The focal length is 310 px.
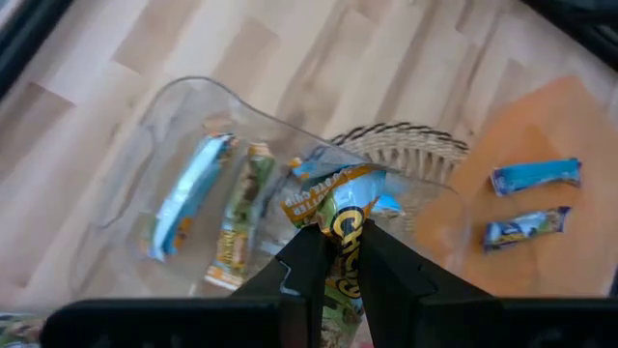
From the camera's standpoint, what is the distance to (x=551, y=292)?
0.394 m

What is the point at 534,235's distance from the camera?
0.361 meters

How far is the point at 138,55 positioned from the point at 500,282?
47.5 cm

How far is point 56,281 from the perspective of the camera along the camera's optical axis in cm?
27.5

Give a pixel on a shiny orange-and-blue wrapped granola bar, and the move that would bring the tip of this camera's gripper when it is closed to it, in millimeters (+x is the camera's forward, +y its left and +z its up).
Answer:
(340, 215), offset (-15, 1, 8)

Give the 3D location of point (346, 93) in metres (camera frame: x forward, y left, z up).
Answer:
(0.351, -0.039, 0.094)

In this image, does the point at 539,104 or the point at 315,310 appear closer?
the point at 315,310

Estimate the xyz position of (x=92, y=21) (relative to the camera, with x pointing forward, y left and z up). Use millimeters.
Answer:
(295, 209, 148)

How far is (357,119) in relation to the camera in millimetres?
352

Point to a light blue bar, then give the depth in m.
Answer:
[188, 194], 0.278 m

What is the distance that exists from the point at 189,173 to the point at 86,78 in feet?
0.448

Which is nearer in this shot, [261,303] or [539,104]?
[261,303]

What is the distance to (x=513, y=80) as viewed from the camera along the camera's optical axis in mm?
406

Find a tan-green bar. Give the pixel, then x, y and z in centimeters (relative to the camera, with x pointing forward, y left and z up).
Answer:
[238,215], at (28.6, 6.6, -3.5)

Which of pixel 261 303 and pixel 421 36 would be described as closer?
pixel 261 303

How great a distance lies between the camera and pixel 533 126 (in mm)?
406

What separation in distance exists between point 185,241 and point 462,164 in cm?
32.1

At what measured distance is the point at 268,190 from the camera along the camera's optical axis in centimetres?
32.1

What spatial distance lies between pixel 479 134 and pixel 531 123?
8.2cm

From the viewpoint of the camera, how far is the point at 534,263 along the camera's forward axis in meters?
0.390
